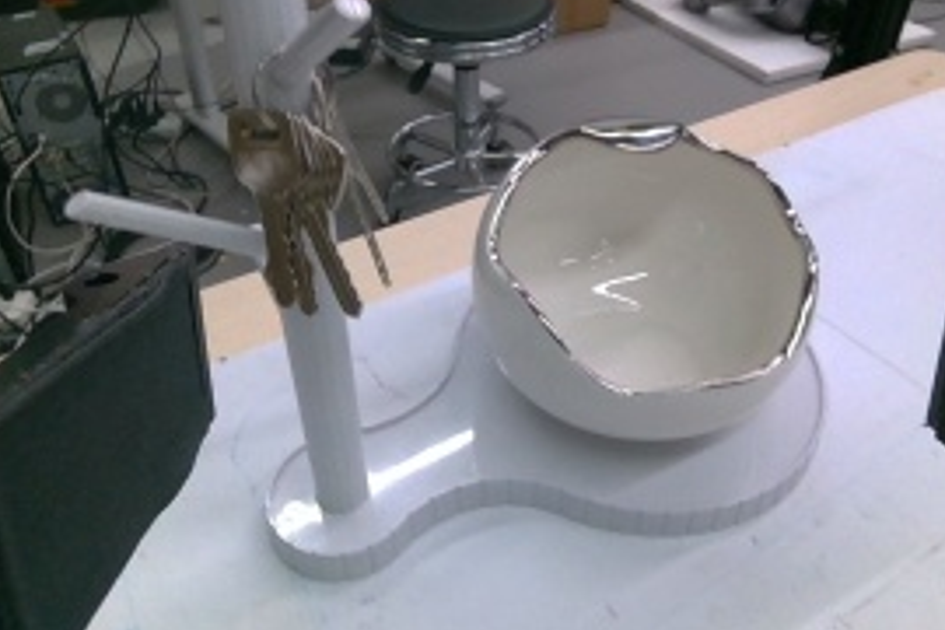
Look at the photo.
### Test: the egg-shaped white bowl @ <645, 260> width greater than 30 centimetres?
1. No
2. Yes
1. No

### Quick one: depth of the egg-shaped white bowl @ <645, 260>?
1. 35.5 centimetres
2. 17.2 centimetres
1. 35.5 centimetres

